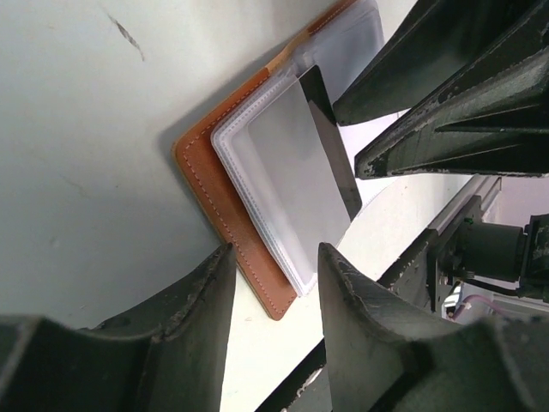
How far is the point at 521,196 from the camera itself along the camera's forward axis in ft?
2.158

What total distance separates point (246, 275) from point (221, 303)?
48 mm

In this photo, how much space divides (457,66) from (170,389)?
17.4 centimetres

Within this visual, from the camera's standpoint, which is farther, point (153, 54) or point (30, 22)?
point (153, 54)

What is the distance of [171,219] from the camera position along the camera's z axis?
0.429ft

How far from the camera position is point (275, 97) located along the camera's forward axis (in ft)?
0.501

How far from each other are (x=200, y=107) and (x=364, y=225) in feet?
0.508

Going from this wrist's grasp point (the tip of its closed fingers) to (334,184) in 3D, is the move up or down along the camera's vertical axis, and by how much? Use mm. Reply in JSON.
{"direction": "up", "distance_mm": 29}

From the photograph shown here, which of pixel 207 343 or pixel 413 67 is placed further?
pixel 413 67

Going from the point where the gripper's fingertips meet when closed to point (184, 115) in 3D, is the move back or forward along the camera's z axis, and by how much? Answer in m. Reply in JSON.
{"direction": "back", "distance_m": 0.018}

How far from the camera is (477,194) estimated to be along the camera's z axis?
51.2cm

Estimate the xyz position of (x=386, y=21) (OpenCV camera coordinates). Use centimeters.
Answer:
(7.6, -12.4, 24.7)

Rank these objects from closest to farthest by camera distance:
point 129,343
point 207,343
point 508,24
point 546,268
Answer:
point 129,343 → point 207,343 → point 508,24 → point 546,268

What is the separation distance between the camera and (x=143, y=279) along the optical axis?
0.408ft

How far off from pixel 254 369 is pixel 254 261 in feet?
0.185

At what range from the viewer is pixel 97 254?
0.366 ft

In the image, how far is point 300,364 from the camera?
0.678ft

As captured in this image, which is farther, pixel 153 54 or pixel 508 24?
pixel 508 24

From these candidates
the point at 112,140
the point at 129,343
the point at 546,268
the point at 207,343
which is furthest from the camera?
the point at 546,268

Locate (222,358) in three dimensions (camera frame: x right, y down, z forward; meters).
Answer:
(-0.016, 0.046, 0.112)

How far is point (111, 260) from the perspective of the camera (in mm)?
115

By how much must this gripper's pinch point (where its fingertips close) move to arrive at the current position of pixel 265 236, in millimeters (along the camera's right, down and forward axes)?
(-4, -5, 9)

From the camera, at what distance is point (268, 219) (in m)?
0.158

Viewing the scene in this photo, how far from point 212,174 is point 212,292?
2.06 inches

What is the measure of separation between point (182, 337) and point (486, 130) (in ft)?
0.433

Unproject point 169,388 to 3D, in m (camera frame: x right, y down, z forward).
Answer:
(-0.017, 0.030, 0.061)

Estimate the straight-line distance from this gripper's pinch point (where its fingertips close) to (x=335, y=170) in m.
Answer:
0.063
